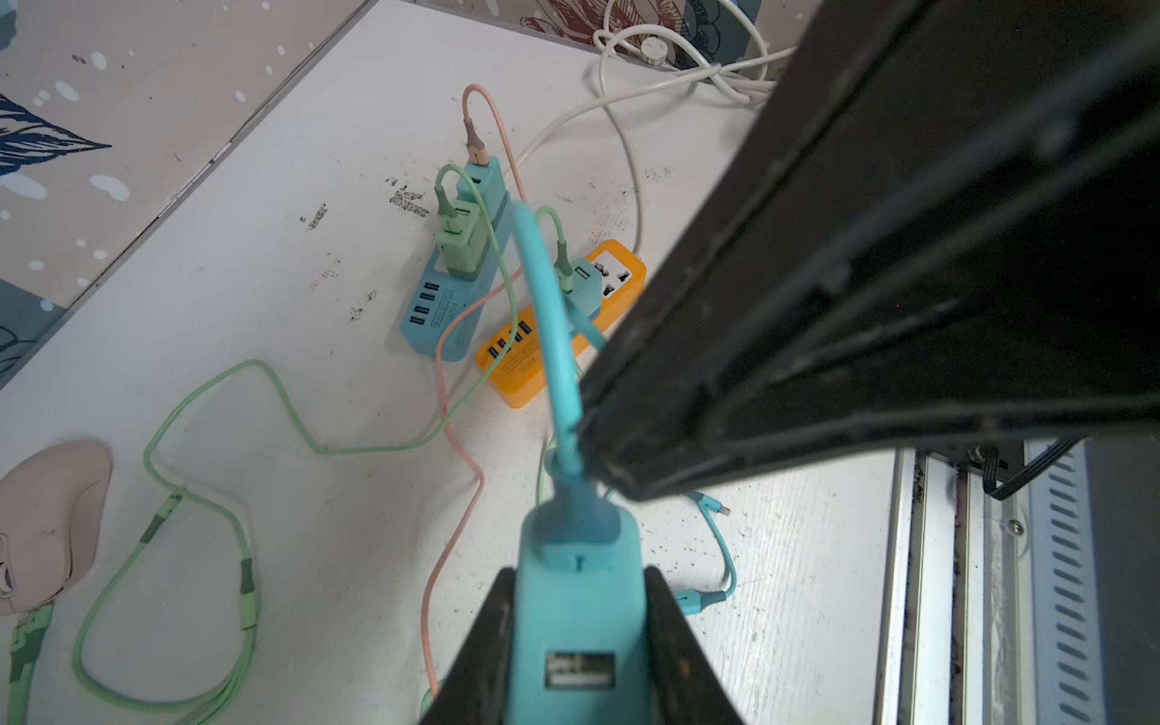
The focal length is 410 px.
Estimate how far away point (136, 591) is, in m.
0.285
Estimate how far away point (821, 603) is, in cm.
28.1
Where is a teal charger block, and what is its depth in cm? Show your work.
Pixel: (577, 675)
Edges: (514, 614), (646, 614)
Size in the image = 646 - 514 = 132 px
True size ~ 2.5 cm
Distance = focal length * true size / size in the image = 410 * 2.5 / 132 = 7.8 cm
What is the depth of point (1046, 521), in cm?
29.5
